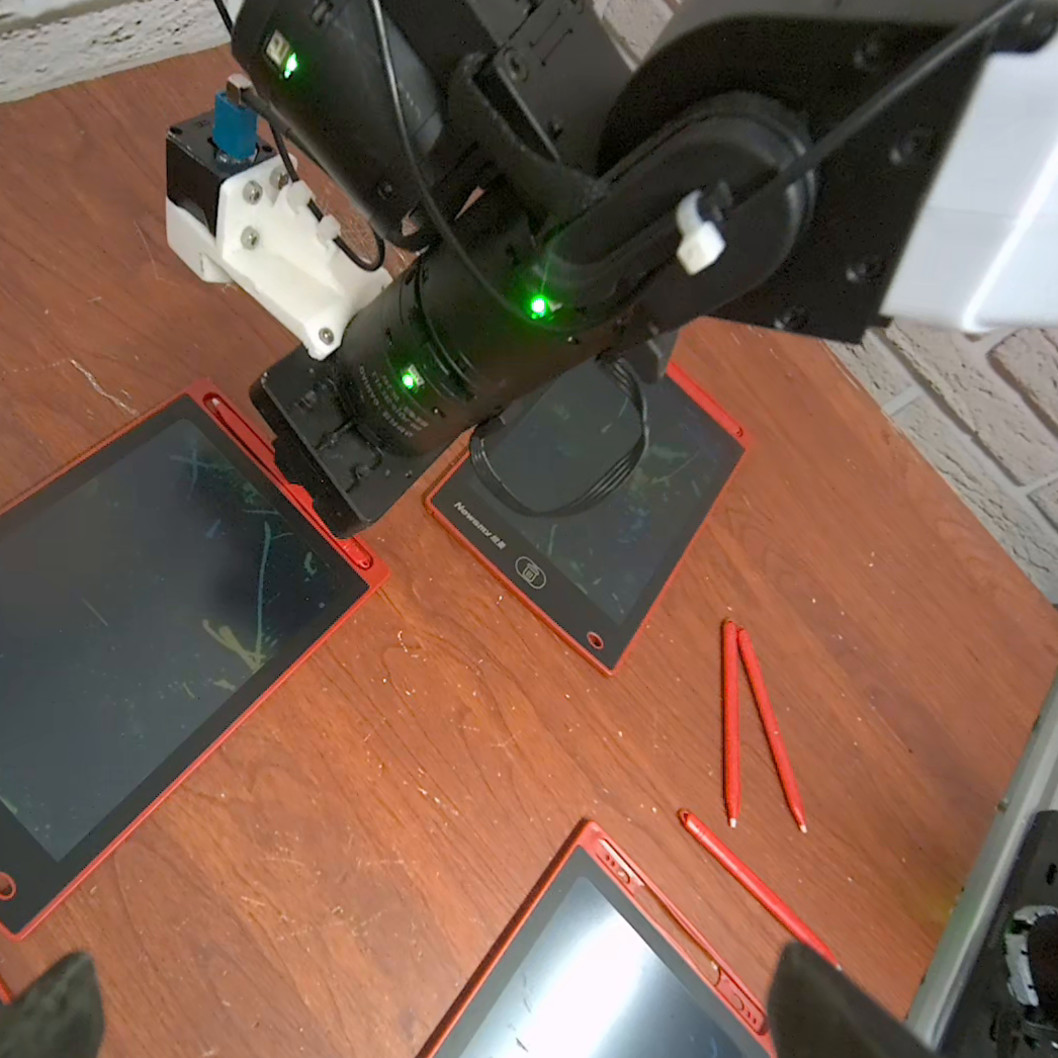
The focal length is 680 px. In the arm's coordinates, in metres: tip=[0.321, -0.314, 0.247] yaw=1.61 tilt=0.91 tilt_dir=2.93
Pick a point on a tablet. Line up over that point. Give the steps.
Tablet: at (28, 687)
Spot straight below the gripper: (290, 916)
Offset right in the image ~ -0.119 m
Offset up in the image ~ 0.087 m
Image right, in the arm's axes = (cos(yaw), sin(yaw)) = (cos(1.61), sin(1.61)) = (-0.039, 0.999)
Image up, in the arm's axes = (-sin(yaw), cos(yaw)) = (-0.999, -0.039)
Move = offset right * image right + offset up * image up = -0.119 * (-0.039, 0.999) + 0.087 * (-0.999, -0.039) = (-0.082, -0.122) m
Goal = tip + move = (0.321, -0.314) + (-0.082, -0.122) = (0.239, -0.436) m
Distance to move = sqrt((-0.082)**2 + (-0.122)**2) = 0.147 m
Lined up before moving (within 0.02 m)? 0.147 >= 0.02, so no
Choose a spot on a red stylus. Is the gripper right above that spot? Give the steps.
Red stylus: at (730, 632)
Spot straight below the gripper: (290, 916)
Offset right in the image ~ 0.253 m
Offset up in the image ~ 0.144 m
Image right, in the arm's axes = (cos(yaw), sin(yaw)) = (cos(1.61), sin(1.61)) = (-0.039, 0.999)
Image up, in the arm's axes = (-sin(yaw), cos(yaw)) = (-0.999, -0.039)
Move = offset right * image right + offset up * image up = 0.253 * (-0.039, 0.999) + 0.144 * (-0.999, -0.039) = (-0.154, 0.247) m
Goal = tip + move = (0.321, -0.314) + (-0.154, 0.247) = (0.167, -0.067) m
Distance to move = sqrt((-0.154)**2 + 0.247**2) = 0.291 m
Lined up (within 0.02 m)? 0.291 >= 0.02, so no
